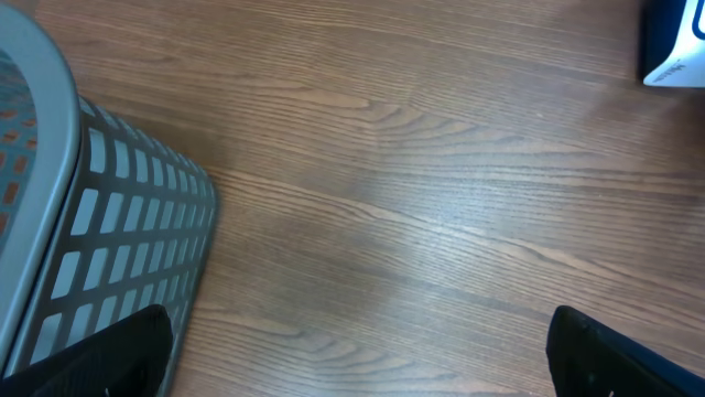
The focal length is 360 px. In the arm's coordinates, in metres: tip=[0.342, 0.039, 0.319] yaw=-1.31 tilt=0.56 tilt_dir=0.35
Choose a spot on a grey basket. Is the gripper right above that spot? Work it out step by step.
Grey basket: pixel (108, 216)
Going straight down, the gripper lands at: (367, 255)
Error right in the picture ≈ -0.158 m
Error up in the picture ≈ 0.033 m
Picture right, in the arm's axes = (cos(yaw), sin(yaw)) = (cos(-1.31), sin(-1.31)) = (0.258, -0.966)
Picture up, in the arm's axes = (-sin(yaw), cos(yaw)) = (0.966, 0.258)
Move = error right · picture right + error up · picture up = -0.158 · (0.258, -0.966) + 0.033 · (0.966, 0.258) = (-0.009, 0.161) m
Target = tip + move = (0.342, 0.039) + (-0.009, 0.161) = (0.333, 0.200) m
Distance to move = √((-0.009)² + 0.161²) = 0.161 m
Lined up (within 0.02 m)? 0.161 ≥ 0.02, so no
